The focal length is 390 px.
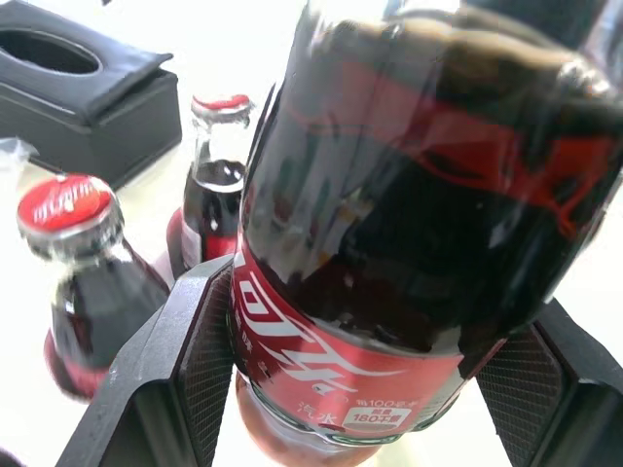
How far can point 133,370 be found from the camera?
0.197 feet

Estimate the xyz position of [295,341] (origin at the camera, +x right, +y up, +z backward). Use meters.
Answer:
(-0.003, -0.017, -0.061)

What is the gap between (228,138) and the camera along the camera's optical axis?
0.611 ft

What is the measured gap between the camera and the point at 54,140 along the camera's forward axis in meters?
0.335

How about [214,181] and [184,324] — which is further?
[214,181]

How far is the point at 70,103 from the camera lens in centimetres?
30.7

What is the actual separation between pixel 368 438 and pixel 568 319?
0.138ft

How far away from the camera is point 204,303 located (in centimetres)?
7.2

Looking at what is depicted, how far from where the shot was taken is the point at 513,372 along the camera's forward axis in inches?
2.77

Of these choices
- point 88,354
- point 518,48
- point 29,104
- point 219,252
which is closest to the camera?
point 518,48

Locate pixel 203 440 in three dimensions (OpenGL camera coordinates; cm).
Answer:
(-2.0, -3.7, -6.9)

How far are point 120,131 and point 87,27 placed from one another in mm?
125

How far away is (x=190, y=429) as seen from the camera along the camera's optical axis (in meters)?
0.064

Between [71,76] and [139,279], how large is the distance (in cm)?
27.5

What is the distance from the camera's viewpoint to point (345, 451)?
0.266 feet

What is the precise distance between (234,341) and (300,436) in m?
0.024

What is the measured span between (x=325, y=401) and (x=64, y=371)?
0.476 feet

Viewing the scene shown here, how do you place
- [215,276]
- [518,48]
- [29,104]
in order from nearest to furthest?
[518,48] < [215,276] < [29,104]

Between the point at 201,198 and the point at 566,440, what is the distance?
17.7 cm

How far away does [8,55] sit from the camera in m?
0.335

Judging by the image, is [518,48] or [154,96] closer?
[518,48]

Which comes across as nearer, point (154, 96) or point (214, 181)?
point (214, 181)

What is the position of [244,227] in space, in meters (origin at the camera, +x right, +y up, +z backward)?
(-0.011, 0.001, -0.063)
